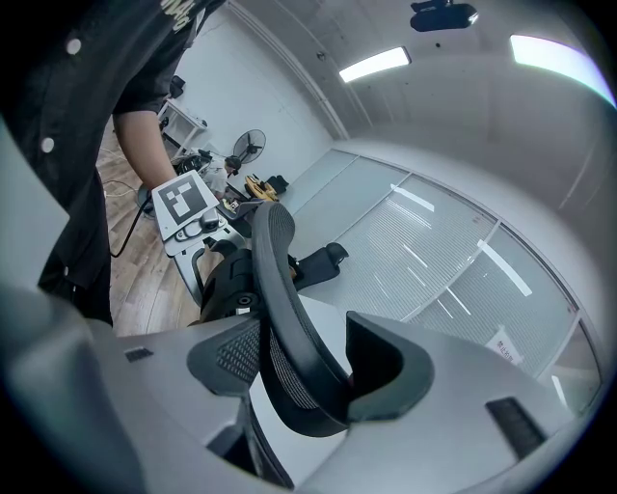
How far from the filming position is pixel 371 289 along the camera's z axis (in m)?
1.133

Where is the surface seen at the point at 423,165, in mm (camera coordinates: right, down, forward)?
(1266, -911, 1279)

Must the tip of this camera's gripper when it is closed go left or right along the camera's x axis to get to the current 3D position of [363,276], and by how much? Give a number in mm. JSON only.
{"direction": "right", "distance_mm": 471}

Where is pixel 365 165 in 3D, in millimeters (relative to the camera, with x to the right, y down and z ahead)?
(772, -1136, 1830)

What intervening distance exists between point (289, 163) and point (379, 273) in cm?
265.9

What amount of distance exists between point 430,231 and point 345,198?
1048 mm

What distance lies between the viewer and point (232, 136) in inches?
82.47

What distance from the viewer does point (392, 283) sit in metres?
1.059

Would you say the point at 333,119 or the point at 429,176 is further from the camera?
the point at 333,119

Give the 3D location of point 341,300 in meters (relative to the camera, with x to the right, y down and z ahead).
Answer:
(0.273, 0.474, 1.232)

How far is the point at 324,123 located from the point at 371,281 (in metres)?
3.115

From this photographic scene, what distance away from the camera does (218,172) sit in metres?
1.148

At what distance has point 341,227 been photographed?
5.252 ft

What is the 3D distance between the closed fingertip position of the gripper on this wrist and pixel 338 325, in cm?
106.6

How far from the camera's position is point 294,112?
7.256 feet

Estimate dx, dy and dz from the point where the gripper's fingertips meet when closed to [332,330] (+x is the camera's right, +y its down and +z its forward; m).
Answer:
(0.148, 0.500, 0.779)

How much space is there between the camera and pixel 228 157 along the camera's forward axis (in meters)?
1.294

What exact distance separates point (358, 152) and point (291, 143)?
52.35 inches

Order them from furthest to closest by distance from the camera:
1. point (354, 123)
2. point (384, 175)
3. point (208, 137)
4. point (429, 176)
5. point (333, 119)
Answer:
point (354, 123), point (333, 119), point (208, 137), point (384, 175), point (429, 176)

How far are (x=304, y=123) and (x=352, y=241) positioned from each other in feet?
8.571

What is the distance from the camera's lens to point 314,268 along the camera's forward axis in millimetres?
1277

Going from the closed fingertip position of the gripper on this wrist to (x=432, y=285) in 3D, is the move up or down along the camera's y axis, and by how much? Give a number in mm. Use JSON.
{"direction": "down", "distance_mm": 228}

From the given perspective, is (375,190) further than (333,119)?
No

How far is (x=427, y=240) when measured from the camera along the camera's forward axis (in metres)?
1.017

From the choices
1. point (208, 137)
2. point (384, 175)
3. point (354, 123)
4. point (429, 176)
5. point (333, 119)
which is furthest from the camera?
point (354, 123)

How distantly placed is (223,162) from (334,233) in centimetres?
137.0

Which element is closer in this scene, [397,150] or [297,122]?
[397,150]
